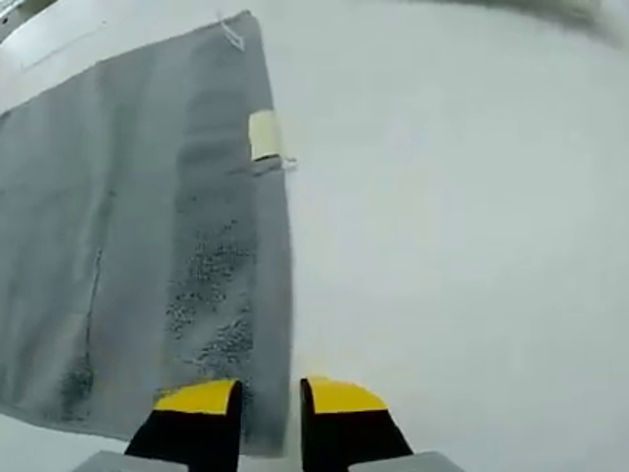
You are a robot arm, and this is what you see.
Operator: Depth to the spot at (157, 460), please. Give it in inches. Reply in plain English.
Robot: Along the camera's viewing axis, the spot at (157, 460) is 2in out.
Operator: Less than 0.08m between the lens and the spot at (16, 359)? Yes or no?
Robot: no
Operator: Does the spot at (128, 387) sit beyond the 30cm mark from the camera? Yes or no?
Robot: no
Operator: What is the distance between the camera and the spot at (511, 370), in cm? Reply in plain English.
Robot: The estimated depth of the spot at (511, 370) from the camera is 12cm.
